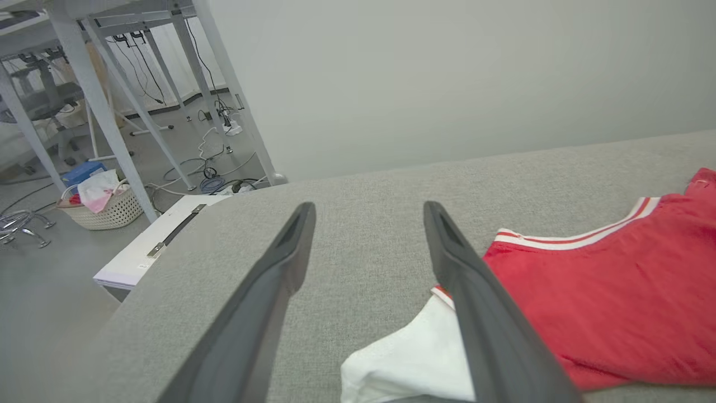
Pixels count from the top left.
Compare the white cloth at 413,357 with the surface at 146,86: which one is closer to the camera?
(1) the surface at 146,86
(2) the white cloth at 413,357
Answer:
2
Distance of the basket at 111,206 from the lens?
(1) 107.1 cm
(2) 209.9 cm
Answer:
1
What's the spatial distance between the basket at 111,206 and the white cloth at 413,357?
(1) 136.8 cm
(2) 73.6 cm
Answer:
1
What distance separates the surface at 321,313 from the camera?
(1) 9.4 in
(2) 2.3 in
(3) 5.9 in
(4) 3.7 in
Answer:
1
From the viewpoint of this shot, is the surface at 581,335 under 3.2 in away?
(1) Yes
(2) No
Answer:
2
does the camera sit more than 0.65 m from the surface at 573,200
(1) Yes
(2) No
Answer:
2
